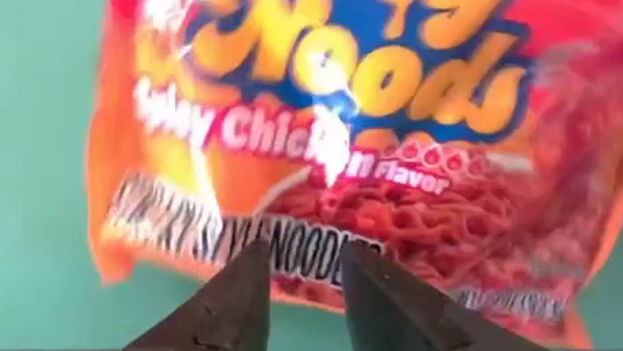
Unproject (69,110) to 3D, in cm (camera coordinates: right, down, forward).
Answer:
(-7.5, -2.0, 13.1)

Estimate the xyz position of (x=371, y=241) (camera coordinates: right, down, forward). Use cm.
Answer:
(1.3, 1.5, 10.3)

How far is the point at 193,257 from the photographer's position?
4.01 inches

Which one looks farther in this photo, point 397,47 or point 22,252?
point 22,252

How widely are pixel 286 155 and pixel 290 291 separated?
32 millimetres

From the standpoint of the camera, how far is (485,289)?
111 millimetres

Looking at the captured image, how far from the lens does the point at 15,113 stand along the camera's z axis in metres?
0.128

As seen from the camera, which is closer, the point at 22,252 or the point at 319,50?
the point at 319,50

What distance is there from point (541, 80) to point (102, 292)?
12.4 cm

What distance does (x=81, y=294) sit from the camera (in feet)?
0.395

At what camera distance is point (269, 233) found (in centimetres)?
10.1

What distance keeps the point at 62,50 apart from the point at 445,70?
115 mm

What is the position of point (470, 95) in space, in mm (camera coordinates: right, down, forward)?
(34, -17, 101)

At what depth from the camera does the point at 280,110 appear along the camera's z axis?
9.8 cm

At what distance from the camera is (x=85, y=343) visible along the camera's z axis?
11.8 centimetres

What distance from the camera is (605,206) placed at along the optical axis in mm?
118

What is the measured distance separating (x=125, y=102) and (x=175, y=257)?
3.9 cm

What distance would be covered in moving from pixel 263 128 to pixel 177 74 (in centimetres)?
2.3

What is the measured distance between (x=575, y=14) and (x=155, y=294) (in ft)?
0.409

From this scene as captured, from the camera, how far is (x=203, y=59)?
9.6 centimetres
